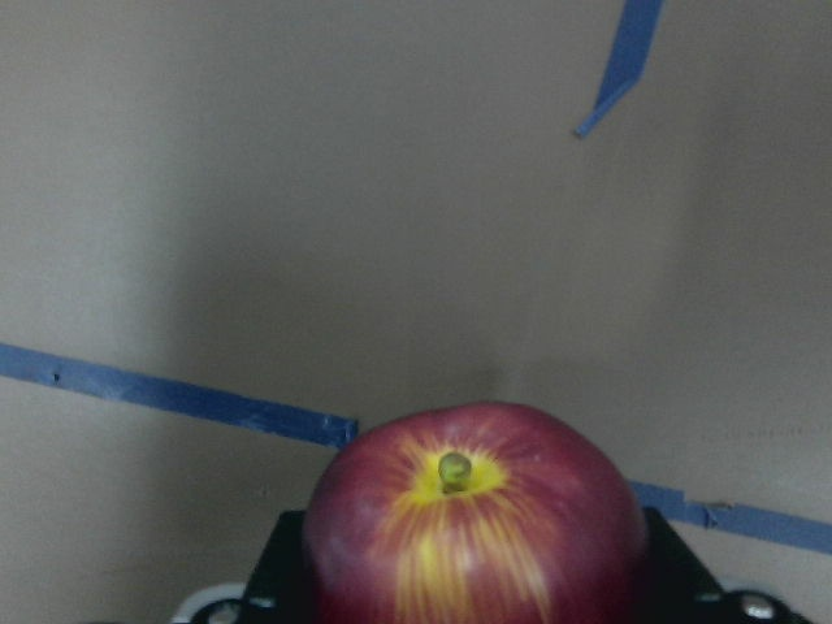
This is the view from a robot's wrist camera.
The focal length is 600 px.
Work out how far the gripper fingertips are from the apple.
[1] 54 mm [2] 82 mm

1

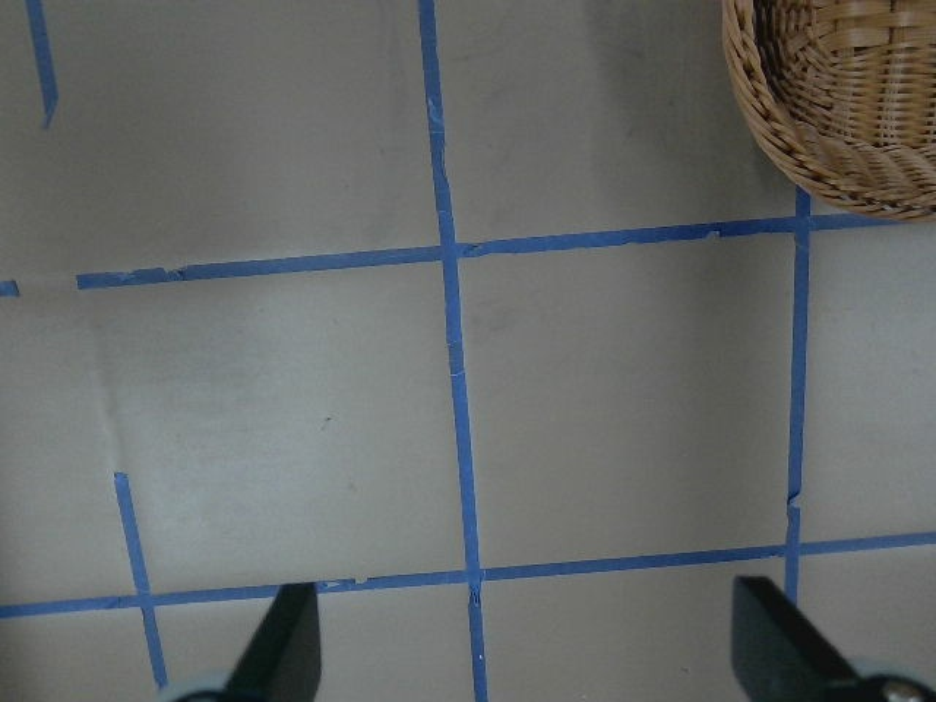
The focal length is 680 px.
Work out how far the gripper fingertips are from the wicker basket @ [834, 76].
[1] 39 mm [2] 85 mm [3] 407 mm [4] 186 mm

3

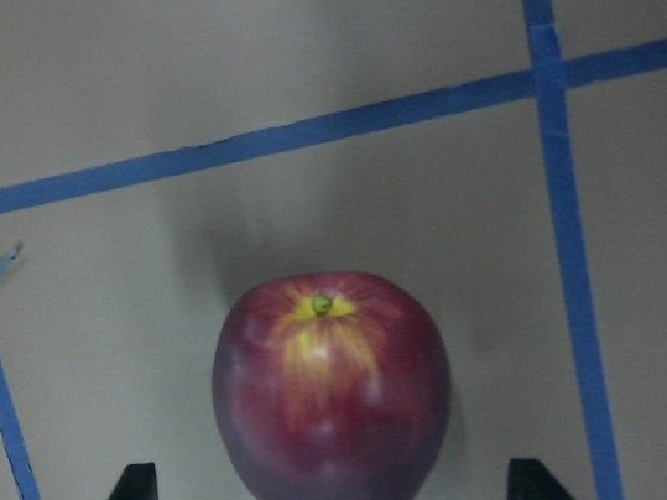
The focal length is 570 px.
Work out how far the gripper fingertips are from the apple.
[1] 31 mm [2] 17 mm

1

